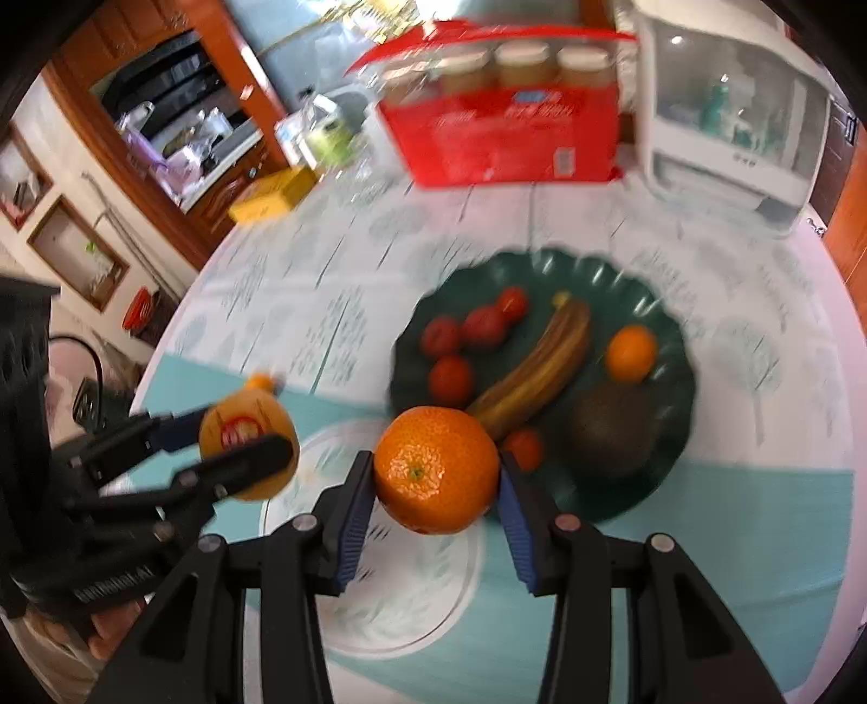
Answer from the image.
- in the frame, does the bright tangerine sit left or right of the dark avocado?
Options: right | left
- left
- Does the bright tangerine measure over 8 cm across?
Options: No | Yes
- No
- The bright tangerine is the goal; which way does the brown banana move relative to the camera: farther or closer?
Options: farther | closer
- closer
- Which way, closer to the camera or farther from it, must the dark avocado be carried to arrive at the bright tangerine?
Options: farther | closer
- closer
